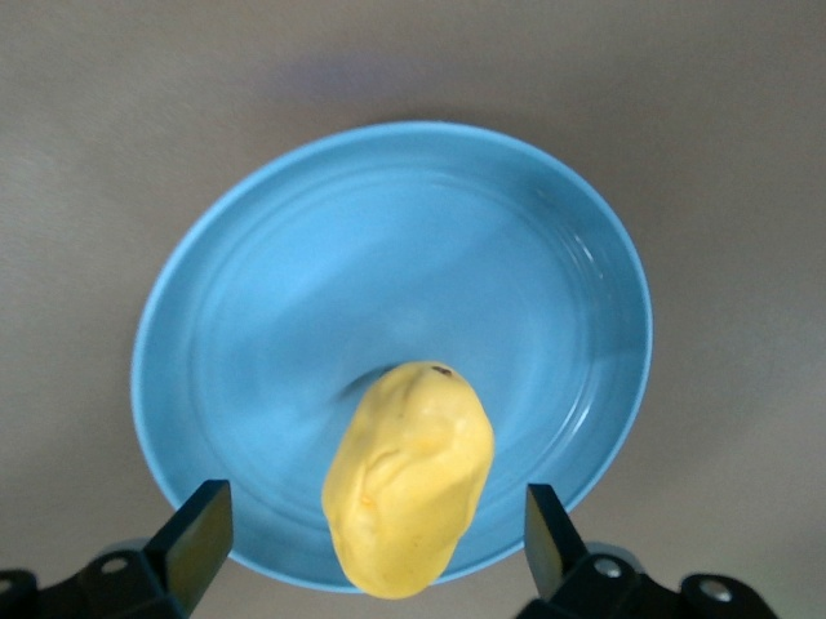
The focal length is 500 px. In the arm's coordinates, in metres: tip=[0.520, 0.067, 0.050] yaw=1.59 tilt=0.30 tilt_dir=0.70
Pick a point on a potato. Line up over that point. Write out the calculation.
Potato: at (407, 485)
Going straight down, the gripper lands at: (380, 477)
Gap right in the picture ≈ 0.009 m
Gap up in the picture ≈ -0.002 m
Picture right, in the arm's axes = (cos(yaw), sin(yaw)) = (cos(1.59), sin(1.59)) = (-0.019, 1.000)
Picture up, in the arm's axes = (-sin(yaw), cos(yaw)) = (-1.000, -0.019)
Move = gap right · picture right + gap up · picture up = 0.009 · (-0.019, 1.000) + (-0.002) · (-1.000, -0.019) = (0.002, 0.009) m
New position = tip + move = (0.520, 0.067) + (0.002, 0.009) = (0.522, 0.076) m
Distance to move = √(0.002² + 0.009²) = 0.009 m
Already lined up (within 0.02 m)? 0.009 < 0.02, so yes
